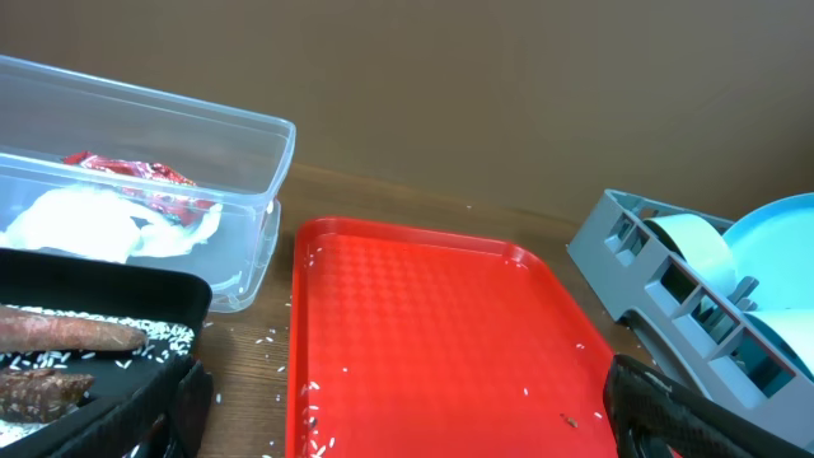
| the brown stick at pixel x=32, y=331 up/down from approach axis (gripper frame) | Down 88mm |
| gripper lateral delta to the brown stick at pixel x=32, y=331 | Left 221mm |
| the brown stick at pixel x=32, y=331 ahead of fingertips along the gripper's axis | 119mm |
